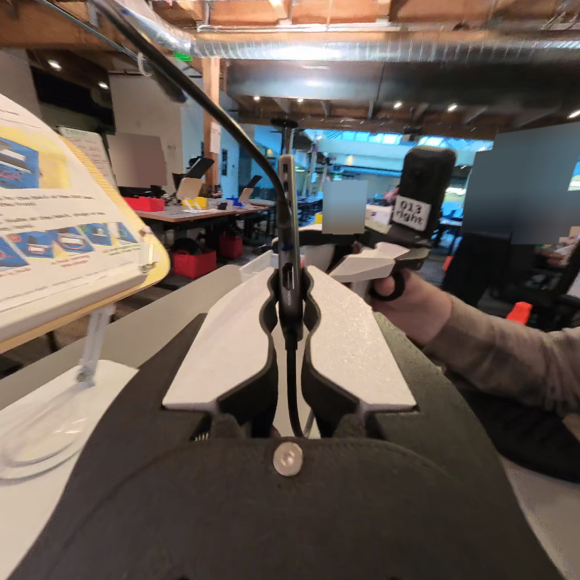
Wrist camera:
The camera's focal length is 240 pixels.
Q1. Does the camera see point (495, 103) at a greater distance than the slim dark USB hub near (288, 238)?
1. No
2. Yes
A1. 2

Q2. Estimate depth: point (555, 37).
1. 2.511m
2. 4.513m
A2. 1

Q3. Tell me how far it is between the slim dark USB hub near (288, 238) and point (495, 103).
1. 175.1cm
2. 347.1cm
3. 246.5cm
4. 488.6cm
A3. 4

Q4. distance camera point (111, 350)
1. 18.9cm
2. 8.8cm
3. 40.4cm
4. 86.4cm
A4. 3

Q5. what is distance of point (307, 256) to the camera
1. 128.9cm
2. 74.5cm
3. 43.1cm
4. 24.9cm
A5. 4

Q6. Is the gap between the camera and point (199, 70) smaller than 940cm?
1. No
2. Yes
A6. 2

